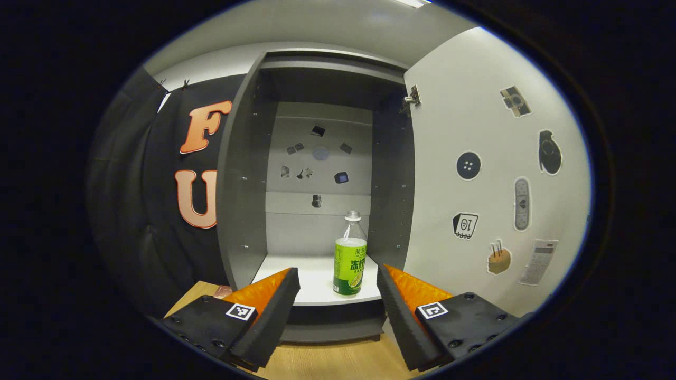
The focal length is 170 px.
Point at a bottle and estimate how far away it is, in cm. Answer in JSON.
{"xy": [349, 261], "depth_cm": 27.9}
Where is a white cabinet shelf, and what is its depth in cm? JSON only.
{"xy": [311, 279], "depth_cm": 35.8}
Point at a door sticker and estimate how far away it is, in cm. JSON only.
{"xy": [465, 225], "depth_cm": 18.7}
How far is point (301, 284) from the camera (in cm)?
33.0
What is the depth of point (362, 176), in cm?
57.5
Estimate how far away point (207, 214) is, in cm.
58.5
